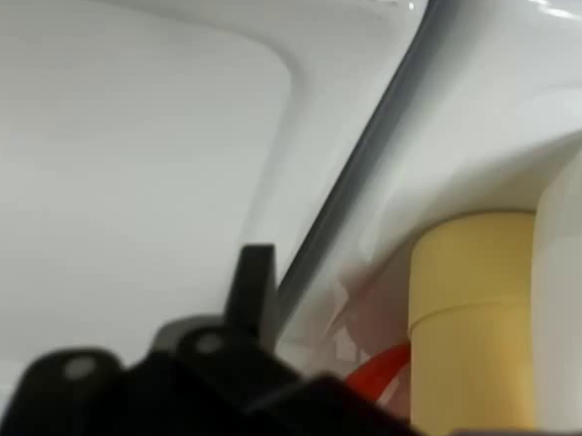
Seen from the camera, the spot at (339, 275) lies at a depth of 43 centimeters.
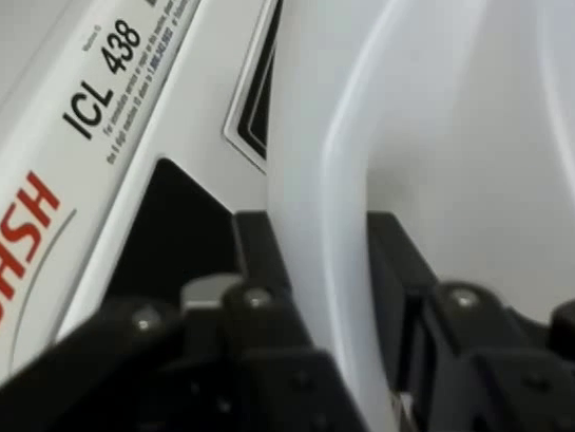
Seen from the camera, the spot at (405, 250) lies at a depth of 15 centimeters.
